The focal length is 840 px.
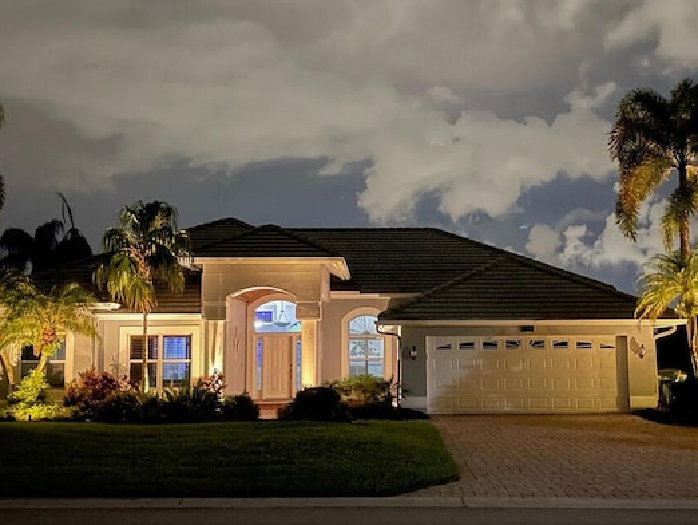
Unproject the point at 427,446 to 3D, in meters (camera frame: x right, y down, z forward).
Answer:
(1.39, 3.28, 15.01)

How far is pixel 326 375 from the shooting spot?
23726mm

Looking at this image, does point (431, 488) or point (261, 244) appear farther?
point (261, 244)

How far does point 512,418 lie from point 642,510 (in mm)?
10142

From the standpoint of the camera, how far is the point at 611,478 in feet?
40.9

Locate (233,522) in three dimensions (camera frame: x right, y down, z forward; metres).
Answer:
(-1.34, 3.00, 9.79)

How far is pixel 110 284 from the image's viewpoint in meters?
19.9

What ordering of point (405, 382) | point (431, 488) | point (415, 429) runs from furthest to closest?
point (405, 382), point (415, 429), point (431, 488)

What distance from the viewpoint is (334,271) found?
77.6ft

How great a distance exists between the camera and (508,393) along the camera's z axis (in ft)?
70.5

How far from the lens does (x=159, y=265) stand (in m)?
20.3

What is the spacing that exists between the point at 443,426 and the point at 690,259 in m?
7.97

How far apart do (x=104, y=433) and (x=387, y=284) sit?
421 inches

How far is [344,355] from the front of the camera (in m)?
23.8

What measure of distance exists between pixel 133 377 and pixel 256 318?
13.0 ft

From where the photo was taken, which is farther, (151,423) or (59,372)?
(59,372)

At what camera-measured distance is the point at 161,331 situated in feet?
76.0

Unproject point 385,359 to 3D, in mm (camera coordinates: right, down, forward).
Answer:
(1051, 2767, 24016)

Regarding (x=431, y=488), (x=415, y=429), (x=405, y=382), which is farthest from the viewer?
(x=405, y=382)

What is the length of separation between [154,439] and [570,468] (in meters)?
7.21

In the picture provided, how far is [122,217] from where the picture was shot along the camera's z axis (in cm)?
2031

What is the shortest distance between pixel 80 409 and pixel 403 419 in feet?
24.4

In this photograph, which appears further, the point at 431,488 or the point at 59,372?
the point at 59,372
